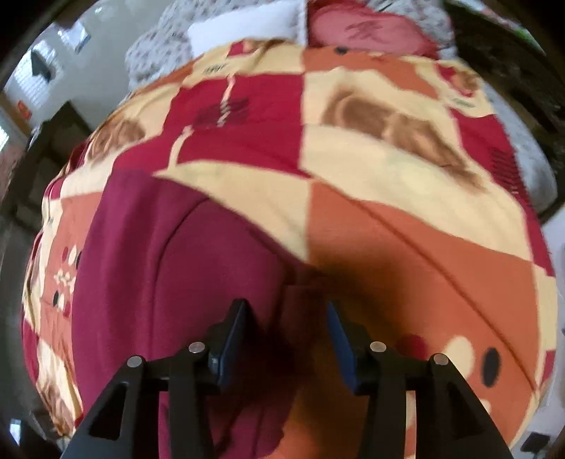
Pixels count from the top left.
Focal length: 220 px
the surface at <437, 394> distance from the surface at <308, 104>: 0.301 metres
lens-to-surface at <308, 104> distance: 0.234 metres
Euclidean distance the surface at <208, 360> to the surface at <310, 190>: 0.141 metres
the surface at <454, 349> observed depth: 0.115 metres
